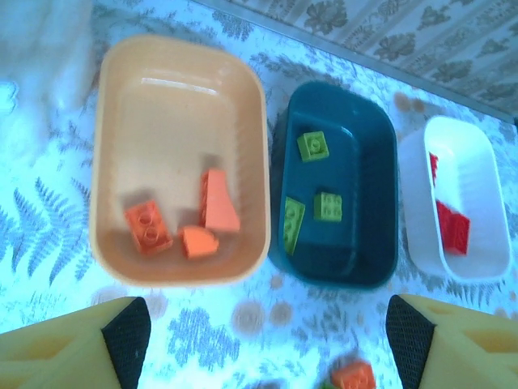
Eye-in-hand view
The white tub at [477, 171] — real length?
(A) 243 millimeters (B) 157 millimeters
(A)
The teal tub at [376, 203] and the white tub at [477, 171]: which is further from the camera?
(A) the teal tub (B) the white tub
(B)
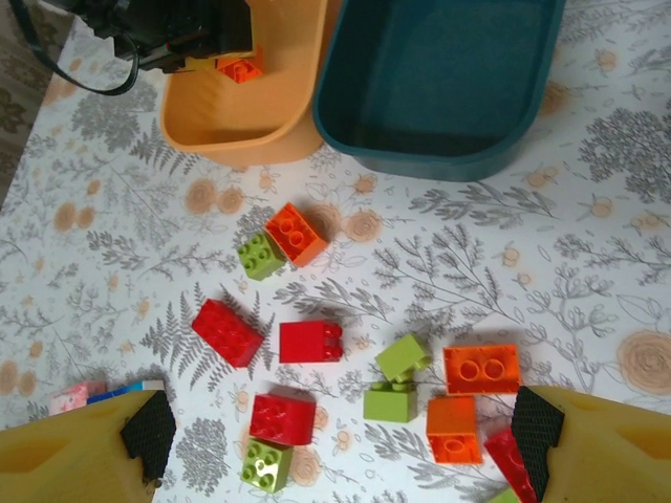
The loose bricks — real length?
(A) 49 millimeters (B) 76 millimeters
(A)
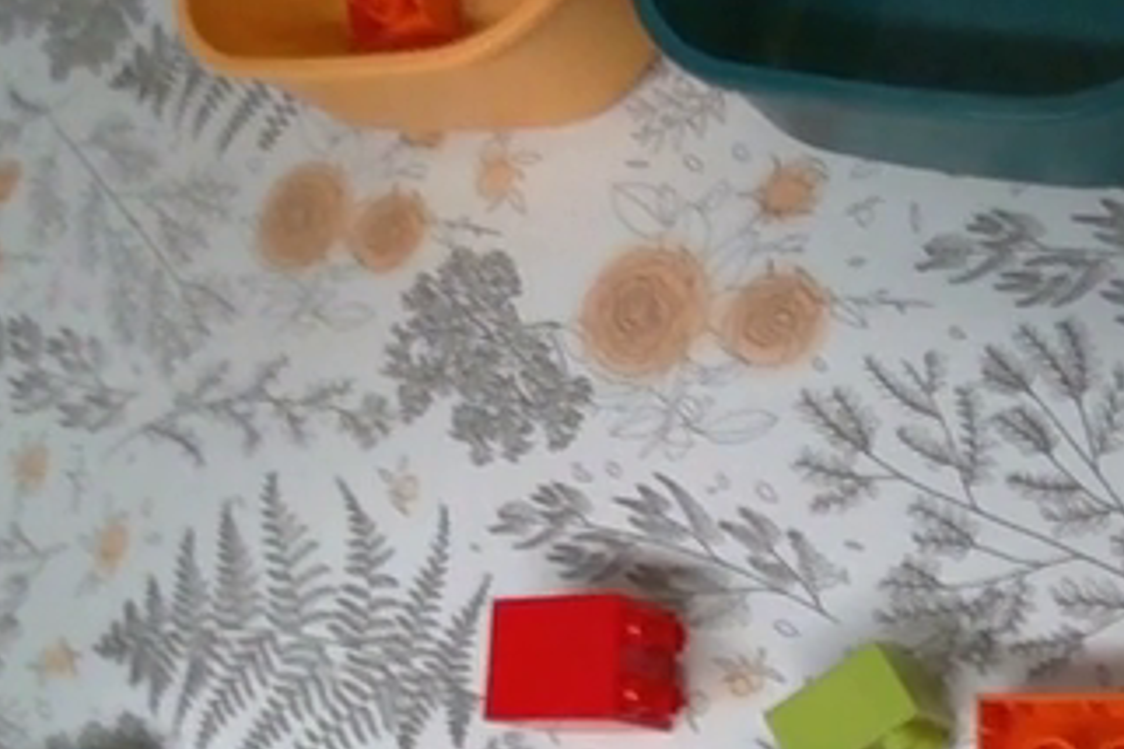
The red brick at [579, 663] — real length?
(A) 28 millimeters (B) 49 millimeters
(B)
